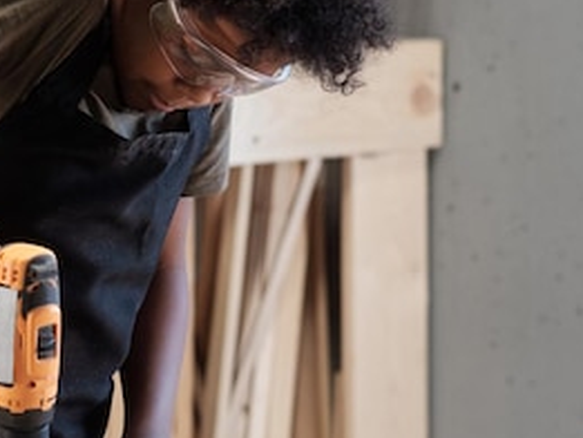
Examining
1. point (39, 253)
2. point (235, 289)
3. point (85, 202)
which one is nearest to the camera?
point (39, 253)

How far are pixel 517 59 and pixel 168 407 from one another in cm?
164

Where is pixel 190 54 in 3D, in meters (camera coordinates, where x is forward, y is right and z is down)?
(2.13, -0.11, -0.18)

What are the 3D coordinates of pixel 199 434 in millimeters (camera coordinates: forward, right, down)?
(3875, -179, 421)

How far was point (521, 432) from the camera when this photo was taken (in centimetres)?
396

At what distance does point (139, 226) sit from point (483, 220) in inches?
67.6

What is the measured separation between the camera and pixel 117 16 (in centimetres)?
226

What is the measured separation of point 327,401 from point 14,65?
2.01 m

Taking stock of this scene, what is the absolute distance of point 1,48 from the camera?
215 centimetres

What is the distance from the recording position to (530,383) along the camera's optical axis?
394cm

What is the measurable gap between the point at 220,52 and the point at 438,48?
197cm

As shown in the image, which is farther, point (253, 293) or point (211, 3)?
point (253, 293)

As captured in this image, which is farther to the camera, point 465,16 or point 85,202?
point 465,16

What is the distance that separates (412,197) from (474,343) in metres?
0.32

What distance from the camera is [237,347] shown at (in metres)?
3.86

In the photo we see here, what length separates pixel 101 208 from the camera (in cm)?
233

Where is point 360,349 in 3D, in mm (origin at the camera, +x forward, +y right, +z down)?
(4012, 140, 264)

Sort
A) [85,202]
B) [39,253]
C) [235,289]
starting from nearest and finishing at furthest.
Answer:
1. [39,253]
2. [85,202]
3. [235,289]

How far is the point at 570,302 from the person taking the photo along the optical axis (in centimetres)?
387

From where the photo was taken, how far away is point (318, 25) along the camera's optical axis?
2.07 metres

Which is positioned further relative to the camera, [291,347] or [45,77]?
[291,347]

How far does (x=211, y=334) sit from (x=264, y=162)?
0.36 meters

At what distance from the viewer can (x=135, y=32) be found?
7.31ft
